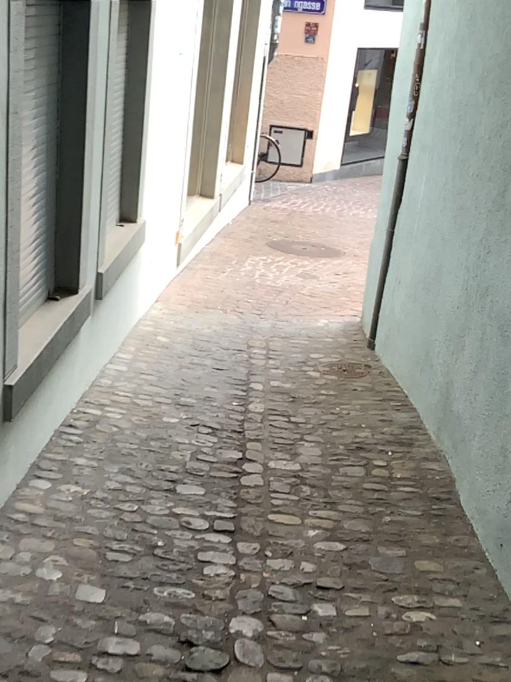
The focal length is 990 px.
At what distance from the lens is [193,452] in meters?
4.02

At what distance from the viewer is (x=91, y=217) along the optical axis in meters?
4.37

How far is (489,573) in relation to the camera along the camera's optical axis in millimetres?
3250

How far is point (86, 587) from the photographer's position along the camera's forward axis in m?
2.91

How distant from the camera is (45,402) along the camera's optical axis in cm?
384

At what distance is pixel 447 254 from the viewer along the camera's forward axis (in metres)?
4.47

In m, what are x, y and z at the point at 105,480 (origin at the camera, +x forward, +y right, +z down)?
(3.64, -0.56, 0.52)

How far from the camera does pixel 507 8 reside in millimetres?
3882

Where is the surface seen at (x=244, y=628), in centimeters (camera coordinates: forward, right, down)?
(282, -3, 83)

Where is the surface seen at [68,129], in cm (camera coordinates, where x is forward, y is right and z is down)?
(402, -77, -87)

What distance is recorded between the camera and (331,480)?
3907 millimetres

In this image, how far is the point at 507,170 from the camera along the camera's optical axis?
3.74 m

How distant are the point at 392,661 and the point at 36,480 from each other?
148 centimetres
